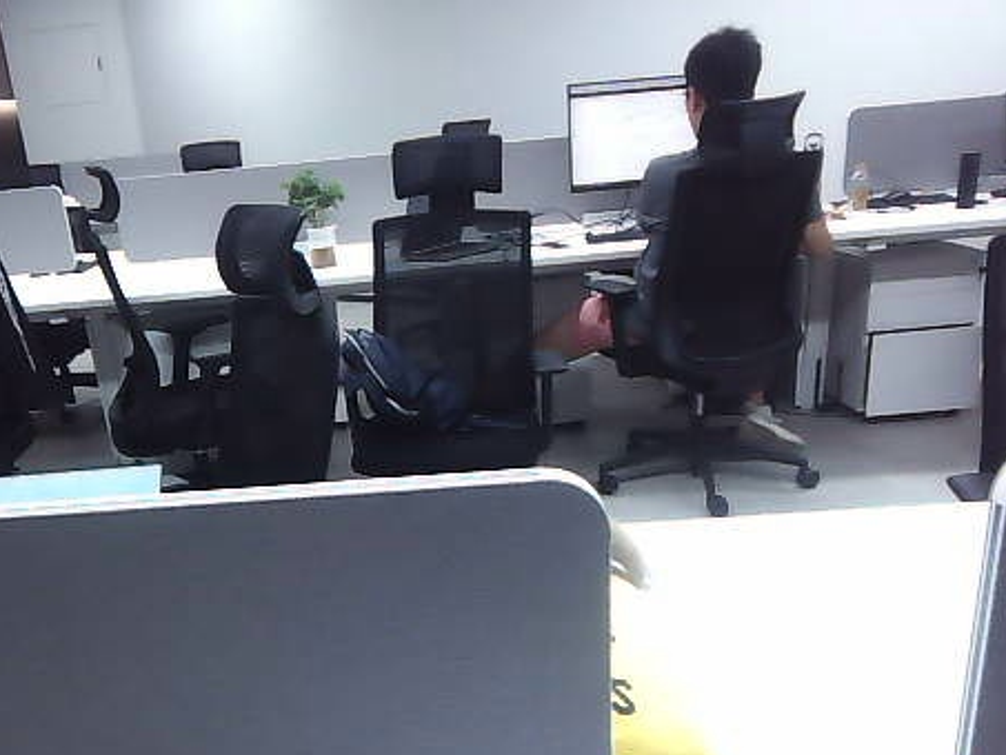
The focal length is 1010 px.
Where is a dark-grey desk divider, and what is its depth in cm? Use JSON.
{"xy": [909, 145], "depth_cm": 399.0}
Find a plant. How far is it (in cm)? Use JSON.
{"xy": [307, 183], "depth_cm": 381.8}
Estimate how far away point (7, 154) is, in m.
5.60
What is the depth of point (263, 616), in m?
0.57
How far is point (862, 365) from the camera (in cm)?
408.7
